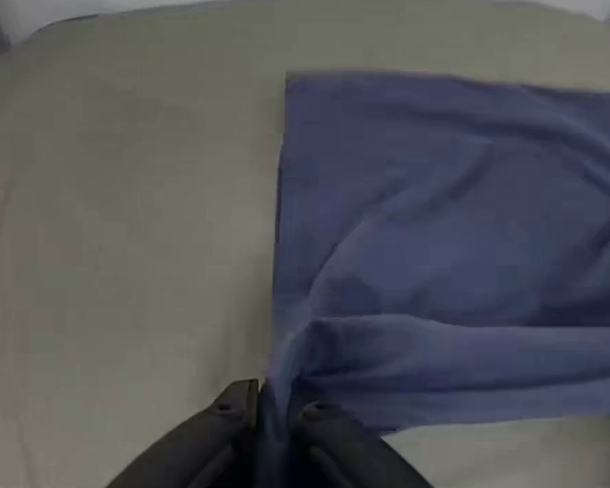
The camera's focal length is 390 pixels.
Tell me: pixel (74, 280) or pixel (582, 442), which is nearer the camera? Tell me briefly. Pixel (582, 442) sits closer.
does pixel (297, 301) sit closer to the lens than pixel (447, 150) does yes
If I'm looking through this camera, how far away is pixel (155, 138)? Tell me briefly. 0.370 m.
How far off is pixel (339, 240) from whoever took this picture? Tell me briefly. That's 0.257 m.
Let me know the depth of pixel (3, 427). Tell me briefly. Close to 0.188 m.
how far is it pixel (297, 301) to pixel (3, 427)
Tell me briefly. About 0.217 m.
